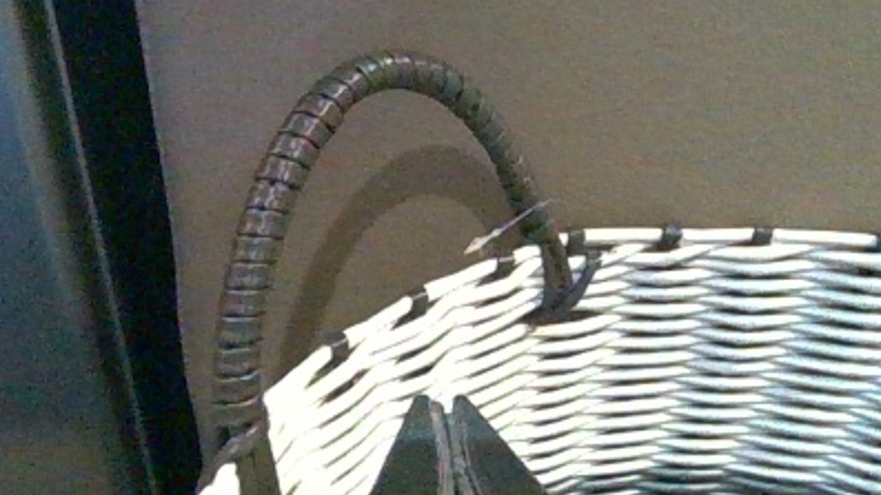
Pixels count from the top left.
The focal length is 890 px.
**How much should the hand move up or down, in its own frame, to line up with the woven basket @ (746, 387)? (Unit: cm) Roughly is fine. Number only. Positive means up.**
-16

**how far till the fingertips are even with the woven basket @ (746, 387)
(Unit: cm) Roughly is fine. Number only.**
18

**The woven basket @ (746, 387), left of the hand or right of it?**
right

